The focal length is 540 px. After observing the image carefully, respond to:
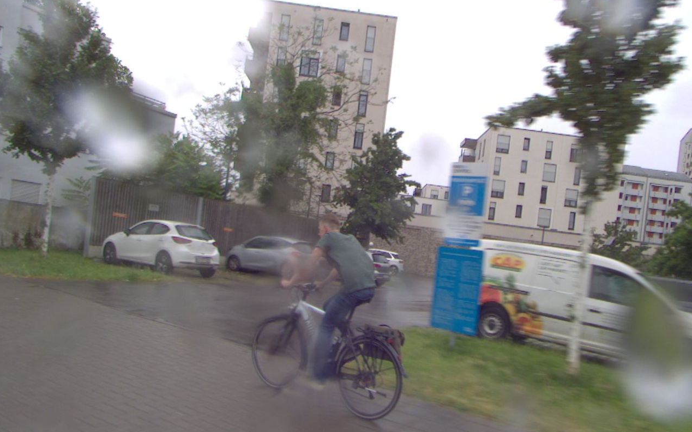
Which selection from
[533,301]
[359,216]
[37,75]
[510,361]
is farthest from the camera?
[359,216]

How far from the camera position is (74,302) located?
9.25 meters

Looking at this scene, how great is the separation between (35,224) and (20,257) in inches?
122

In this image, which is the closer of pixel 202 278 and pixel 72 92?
pixel 72 92

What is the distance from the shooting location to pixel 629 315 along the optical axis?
815 cm

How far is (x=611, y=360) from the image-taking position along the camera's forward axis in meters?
9.49

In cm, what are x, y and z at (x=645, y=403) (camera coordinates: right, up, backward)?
(334, -201, -573)

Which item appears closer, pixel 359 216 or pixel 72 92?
pixel 72 92

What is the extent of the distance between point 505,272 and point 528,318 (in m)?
0.89

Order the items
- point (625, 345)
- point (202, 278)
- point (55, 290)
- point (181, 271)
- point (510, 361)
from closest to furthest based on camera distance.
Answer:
1. point (510, 361)
2. point (625, 345)
3. point (55, 290)
4. point (202, 278)
5. point (181, 271)

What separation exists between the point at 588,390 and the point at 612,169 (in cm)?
252

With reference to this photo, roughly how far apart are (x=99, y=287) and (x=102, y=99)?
5.75 m

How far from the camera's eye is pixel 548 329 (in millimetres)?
8791

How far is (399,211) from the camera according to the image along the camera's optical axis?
2631 centimetres

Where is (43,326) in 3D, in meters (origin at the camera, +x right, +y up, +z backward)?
(-3.97, -1.41, -7.16)

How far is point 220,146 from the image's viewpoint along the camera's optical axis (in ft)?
76.7

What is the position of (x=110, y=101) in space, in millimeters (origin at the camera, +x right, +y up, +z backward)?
(-6188, 2877, -14771)

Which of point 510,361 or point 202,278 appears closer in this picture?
point 510,361

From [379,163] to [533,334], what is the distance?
57.5 feet

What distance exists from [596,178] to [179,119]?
22.4 meters

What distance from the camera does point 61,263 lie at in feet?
47.0

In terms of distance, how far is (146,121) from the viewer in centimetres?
2505

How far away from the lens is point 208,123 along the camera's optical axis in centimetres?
2684
